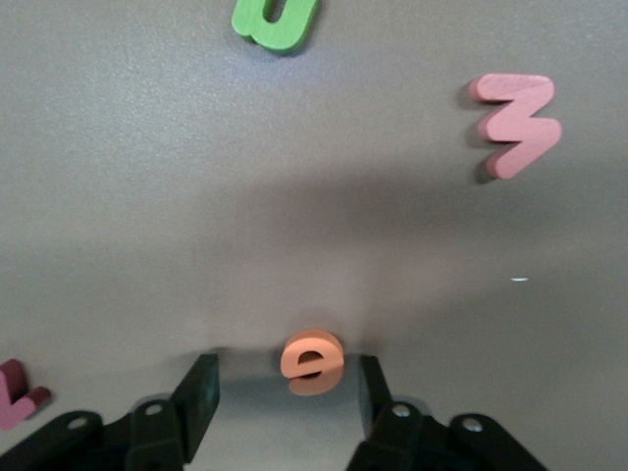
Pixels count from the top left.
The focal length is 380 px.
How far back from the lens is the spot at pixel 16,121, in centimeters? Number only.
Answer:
14.0
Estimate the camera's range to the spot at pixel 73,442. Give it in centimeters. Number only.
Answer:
9.8
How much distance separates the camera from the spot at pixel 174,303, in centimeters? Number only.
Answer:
15.4
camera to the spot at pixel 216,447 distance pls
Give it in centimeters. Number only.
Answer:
16.9
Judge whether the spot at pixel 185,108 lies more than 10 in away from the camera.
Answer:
No
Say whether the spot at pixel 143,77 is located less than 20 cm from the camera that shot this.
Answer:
Yes
